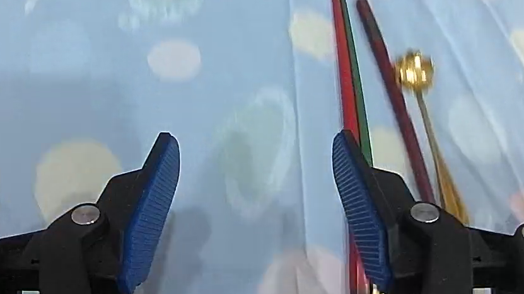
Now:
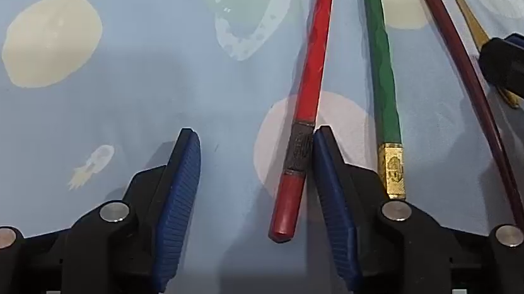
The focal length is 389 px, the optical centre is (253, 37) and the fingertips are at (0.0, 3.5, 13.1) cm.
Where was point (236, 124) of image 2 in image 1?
[242, 275]
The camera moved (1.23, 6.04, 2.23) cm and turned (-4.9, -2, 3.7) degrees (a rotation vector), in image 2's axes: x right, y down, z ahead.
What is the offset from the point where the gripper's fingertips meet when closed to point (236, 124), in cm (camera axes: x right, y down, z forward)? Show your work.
Match in image 1: (242, 275)
Lens distortion: too large to triangulate
Depth by eye ≈ 13.0 cm
Right of the camera = (x − centre x) × depth / focal length = (236 − 253) × 13.0 / 389 = -0.6 cm
Down from the camera = (y − centre y) × depth / focal length = (124 − 37) × 13.0 / 389 = 2.9 cm
Offset = (right, down, depth) − fingertips = (-0.6, 2.9, 13.0) − (0.0, 3.5, 13.1) = (-0.6, -0.6, -0.1) cm
Between the fingers? yes
